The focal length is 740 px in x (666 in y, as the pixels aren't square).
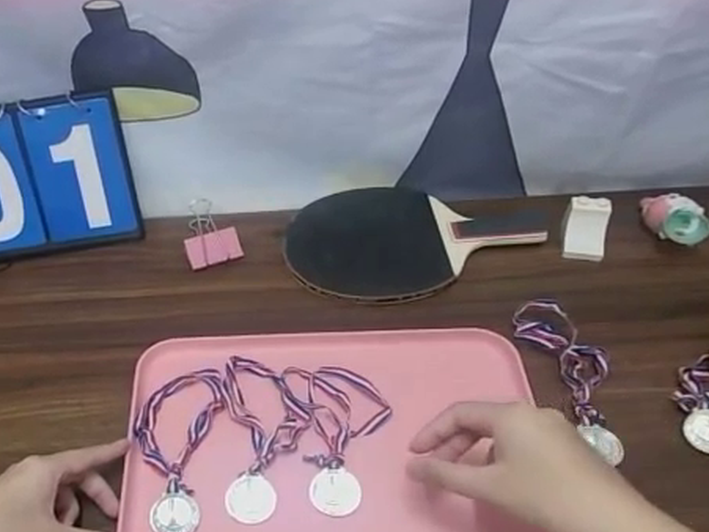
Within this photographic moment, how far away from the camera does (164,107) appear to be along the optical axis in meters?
0.658

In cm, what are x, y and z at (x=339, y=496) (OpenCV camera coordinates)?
(-1.2, 18.2, 53.1)

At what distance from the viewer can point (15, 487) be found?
0.429m

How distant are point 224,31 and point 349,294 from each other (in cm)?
26.6

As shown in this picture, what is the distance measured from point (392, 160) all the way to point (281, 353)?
237mm

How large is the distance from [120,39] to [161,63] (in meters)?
0.042

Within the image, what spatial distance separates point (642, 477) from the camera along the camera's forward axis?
56.4cm

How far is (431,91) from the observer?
651mm

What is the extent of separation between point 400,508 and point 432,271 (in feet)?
0.778

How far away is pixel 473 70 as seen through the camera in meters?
0.632

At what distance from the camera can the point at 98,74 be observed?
0.618 m

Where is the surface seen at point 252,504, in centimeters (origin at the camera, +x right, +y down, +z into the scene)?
(-7.2, 18.8, 51.8)

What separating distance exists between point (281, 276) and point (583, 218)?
27.1 centimetres

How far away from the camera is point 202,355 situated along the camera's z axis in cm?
59.4

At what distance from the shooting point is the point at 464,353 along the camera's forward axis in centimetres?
62.0

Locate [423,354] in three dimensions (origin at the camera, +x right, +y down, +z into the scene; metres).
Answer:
(0.053, 0.080, 0.617)

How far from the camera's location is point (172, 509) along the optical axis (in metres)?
0.512
